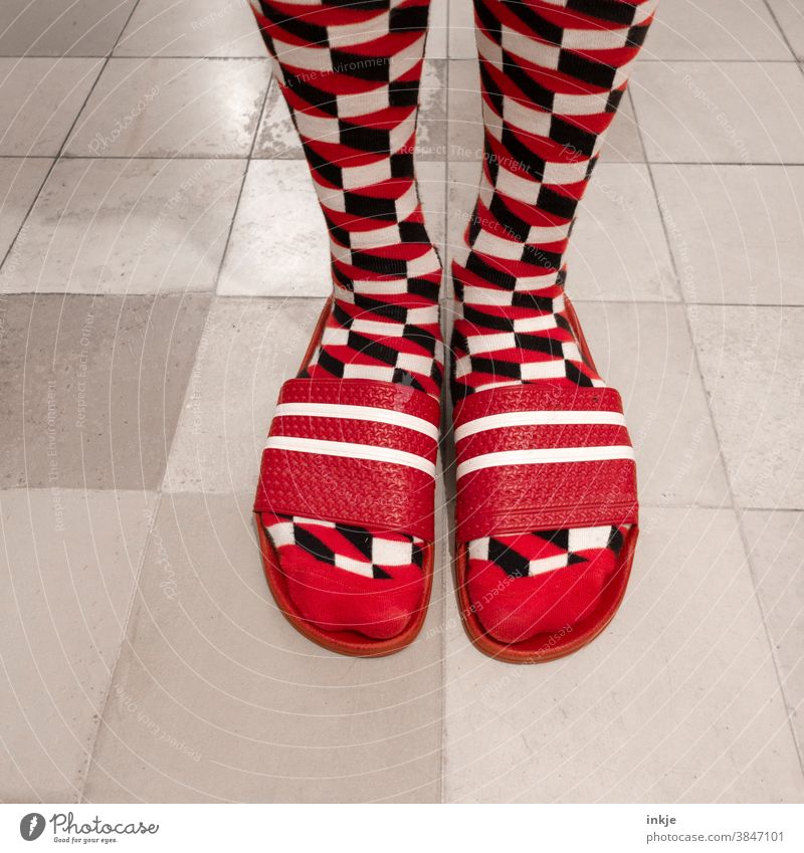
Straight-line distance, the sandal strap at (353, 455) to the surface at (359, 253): 12.6 cm.
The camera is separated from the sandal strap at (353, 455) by 54.4 cm.
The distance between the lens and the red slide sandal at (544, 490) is 53.3 cm.
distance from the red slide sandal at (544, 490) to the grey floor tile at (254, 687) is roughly 20.2 cm
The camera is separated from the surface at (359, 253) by 56.7 cm.
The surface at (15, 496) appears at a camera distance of 61.2 cm.
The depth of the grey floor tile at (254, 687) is 52.8 cm.
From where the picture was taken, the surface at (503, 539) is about 52.9 cm away.
